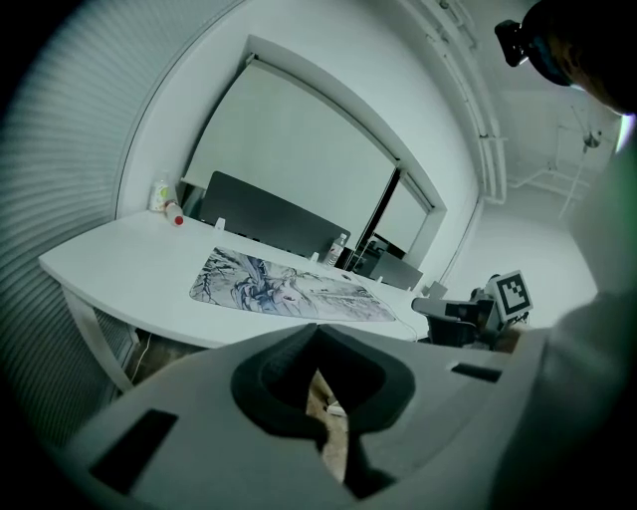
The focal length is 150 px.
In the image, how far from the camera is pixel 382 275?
1186 mm

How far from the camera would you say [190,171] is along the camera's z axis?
23.87 inches

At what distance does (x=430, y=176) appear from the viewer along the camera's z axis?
1101 millimetres

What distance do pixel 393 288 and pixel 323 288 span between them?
3.024 ft

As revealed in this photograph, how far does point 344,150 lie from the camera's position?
883 millimetres

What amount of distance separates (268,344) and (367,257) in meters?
1.47

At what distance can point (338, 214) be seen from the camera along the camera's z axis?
3.458 feet

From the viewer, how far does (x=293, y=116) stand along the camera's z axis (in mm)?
687

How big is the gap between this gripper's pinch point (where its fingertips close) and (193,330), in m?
0.25

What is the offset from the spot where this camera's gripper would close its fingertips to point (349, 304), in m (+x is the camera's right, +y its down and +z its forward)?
(0.122, 0.157, 0.476)

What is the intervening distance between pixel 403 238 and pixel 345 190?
97.9cm

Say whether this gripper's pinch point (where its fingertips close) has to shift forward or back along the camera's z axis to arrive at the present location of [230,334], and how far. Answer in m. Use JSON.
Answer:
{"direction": "forward", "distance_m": 0.123}

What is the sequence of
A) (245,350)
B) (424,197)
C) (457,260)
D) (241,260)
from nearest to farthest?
(245,350), (241,260), (424,197), (457,260)

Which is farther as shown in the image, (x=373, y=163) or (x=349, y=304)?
(x=373, y=163)

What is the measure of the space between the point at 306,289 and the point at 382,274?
0.87 m

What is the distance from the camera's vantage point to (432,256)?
161.1 cm

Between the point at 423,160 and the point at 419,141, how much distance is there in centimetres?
16.3

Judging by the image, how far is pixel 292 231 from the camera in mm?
776

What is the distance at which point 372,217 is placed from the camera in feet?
3.90

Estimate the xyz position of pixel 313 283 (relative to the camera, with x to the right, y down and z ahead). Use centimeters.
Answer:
(-1.9, 12.7, 61.3)

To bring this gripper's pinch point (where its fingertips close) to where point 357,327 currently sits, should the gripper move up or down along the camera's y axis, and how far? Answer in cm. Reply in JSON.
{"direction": "down", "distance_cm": 19.0}

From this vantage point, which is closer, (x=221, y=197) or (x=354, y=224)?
(x=221, y=197)

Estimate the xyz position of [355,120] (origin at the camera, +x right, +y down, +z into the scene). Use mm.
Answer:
(260, -906, 818)

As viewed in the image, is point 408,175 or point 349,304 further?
point 408,175

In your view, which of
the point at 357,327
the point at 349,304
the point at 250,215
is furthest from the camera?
the point at 250,215

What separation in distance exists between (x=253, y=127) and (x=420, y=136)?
124.7cm

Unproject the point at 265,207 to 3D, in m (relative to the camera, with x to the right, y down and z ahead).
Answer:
(-0.249, -0.214, 0.680)
